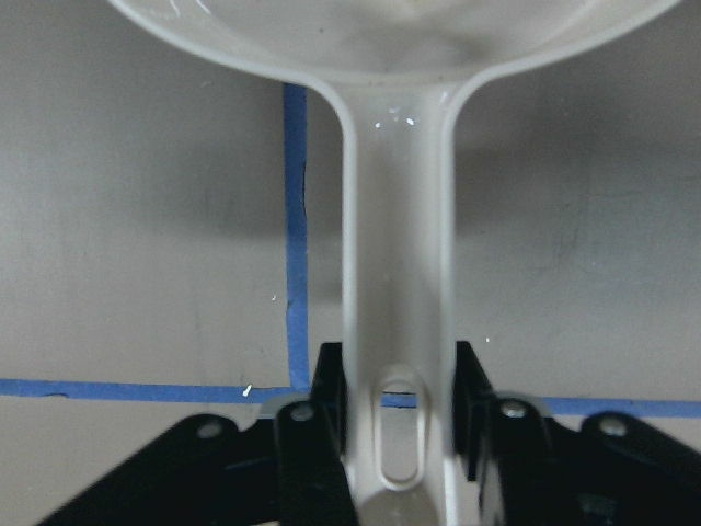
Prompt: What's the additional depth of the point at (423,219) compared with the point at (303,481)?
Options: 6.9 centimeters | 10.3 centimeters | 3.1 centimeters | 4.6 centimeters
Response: 6.9 centimeters

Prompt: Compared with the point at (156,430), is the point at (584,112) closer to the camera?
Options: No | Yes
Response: Yes

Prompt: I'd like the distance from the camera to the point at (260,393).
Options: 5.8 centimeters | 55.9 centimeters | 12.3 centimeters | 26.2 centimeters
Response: 26.2 centimeters

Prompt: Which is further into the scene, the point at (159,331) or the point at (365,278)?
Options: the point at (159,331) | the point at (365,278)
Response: the point at (159,331)

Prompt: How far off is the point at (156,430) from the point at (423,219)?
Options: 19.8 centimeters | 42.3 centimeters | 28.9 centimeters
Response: 19.8 centimeters

